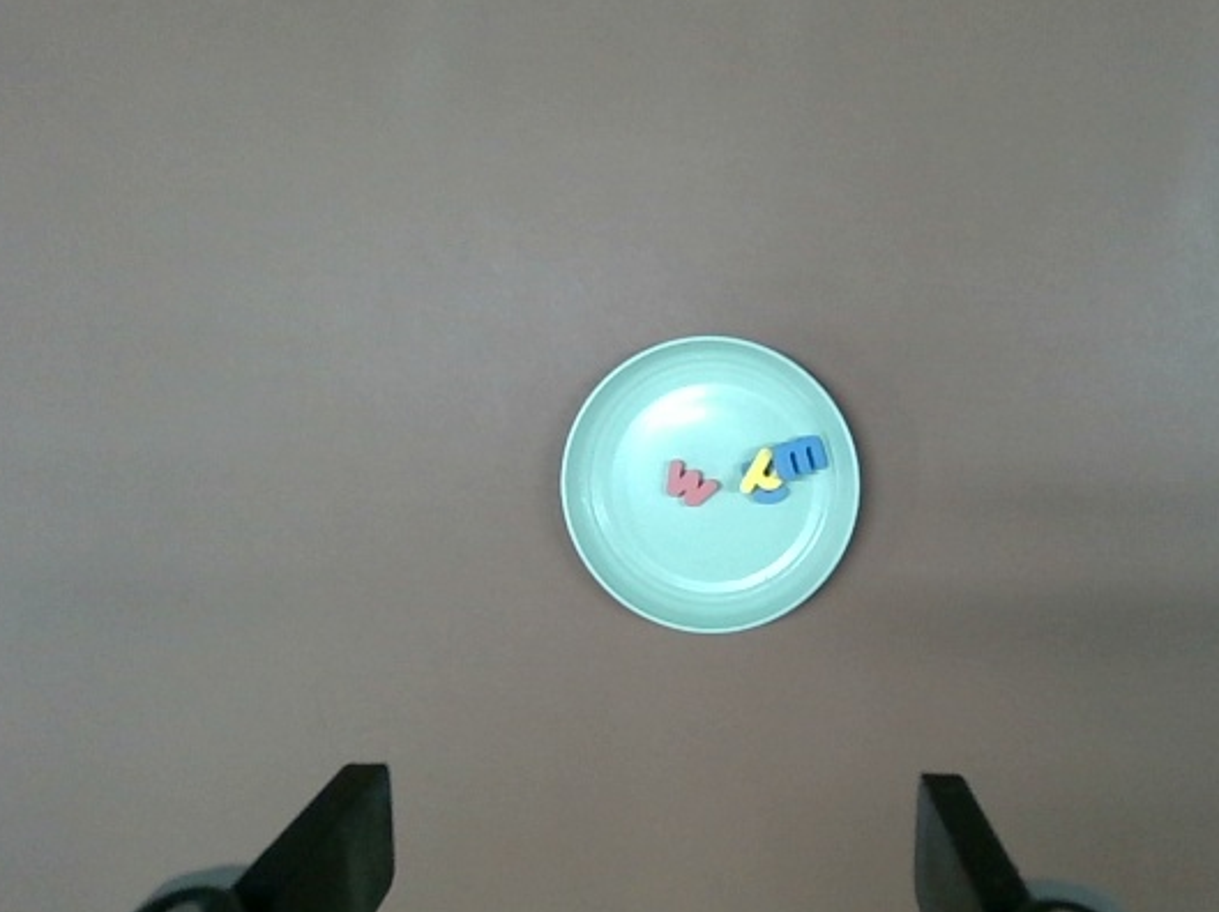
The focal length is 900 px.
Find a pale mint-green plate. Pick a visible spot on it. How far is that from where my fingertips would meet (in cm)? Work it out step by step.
Where the fingertips would meet: pixel (656, 817), depth: about 16.4 cm
Pale mint-green plate: pixel (722, 563), depth: about 62.0 cm
Forward = object depth - fingertip depth = 62.0 - 16.4 = 45.6 cm
Right of the fingertips: about 1.7 cm
Down from the fingertips: about -0.5 cm
Distance = sqrt(forward^2 + right^2 + down^2) = sqrt(45.6^2 + 1.7^2 + (-0.5)^2) = 45.6 cm
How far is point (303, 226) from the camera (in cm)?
62.9
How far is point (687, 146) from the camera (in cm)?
60.3
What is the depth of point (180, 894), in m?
0.106
